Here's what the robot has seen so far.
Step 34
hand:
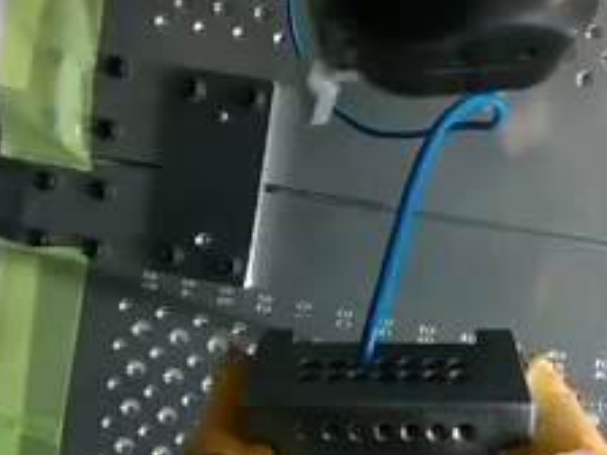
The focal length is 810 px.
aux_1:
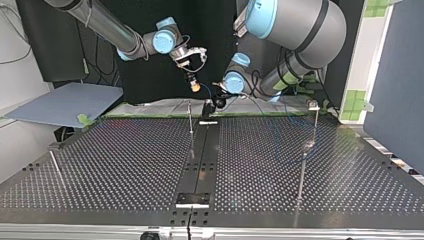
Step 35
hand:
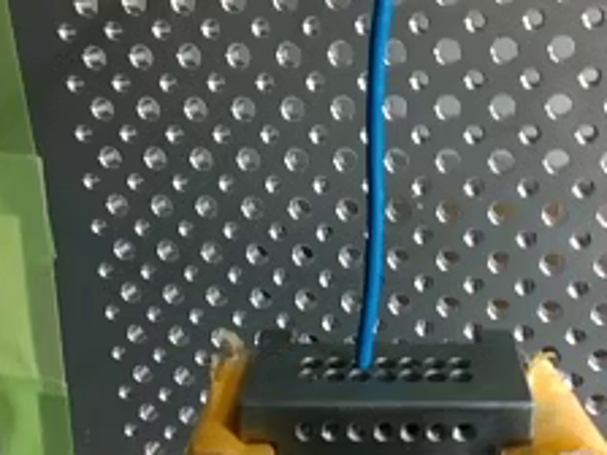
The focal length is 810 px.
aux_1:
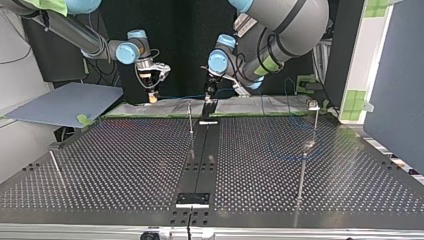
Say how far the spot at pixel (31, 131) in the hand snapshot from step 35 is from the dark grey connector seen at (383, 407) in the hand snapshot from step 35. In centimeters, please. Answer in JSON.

{"answer_cm": 27.9}

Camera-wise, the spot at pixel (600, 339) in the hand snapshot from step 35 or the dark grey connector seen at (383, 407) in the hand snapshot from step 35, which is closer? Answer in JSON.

{"answer": "dark grey connector seen at (383, 407) in the hand snapshot from step 35"}

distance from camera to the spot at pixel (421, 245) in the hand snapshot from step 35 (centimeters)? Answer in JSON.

{"answer_cm": 32.0}

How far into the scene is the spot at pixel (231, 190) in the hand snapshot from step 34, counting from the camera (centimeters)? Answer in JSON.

{"answer_cm": 39.4}

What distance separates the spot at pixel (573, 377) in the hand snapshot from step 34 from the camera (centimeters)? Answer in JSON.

{"answer_cm": 35.4}

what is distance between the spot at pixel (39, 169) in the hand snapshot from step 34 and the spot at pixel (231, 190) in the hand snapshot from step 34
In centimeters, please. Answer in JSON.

{"answer_cm": 10.3}

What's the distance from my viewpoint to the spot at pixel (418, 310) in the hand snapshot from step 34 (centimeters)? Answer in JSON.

{"answer_cm": 37.3}

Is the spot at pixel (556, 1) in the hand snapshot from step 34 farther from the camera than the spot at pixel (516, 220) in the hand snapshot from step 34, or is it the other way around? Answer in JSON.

{"answer": "spot at pixel (516, 220) in the hand snapshot from step 34"}

